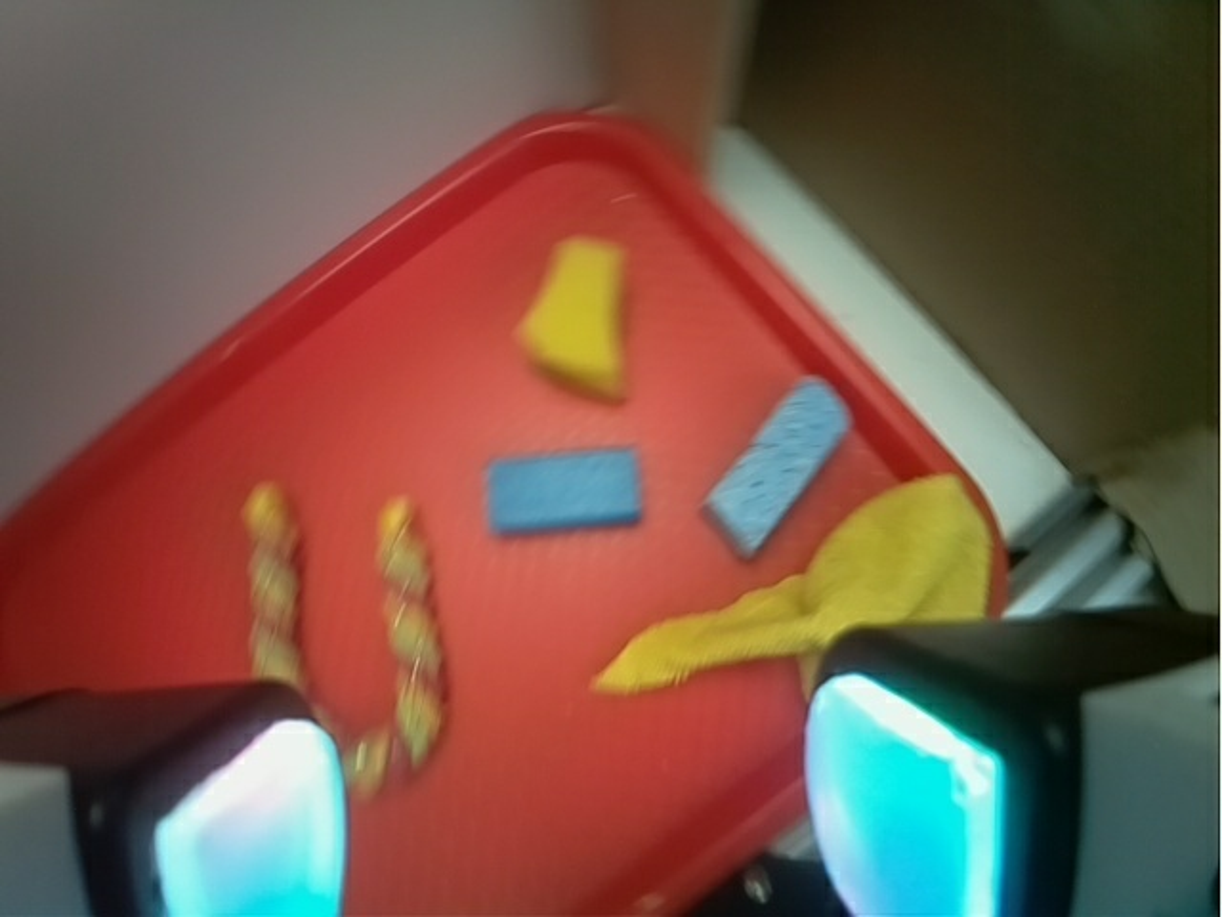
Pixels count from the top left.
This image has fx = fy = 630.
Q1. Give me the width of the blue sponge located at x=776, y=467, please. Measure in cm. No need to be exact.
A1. 3

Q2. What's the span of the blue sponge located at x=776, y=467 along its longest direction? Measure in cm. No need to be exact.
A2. 8

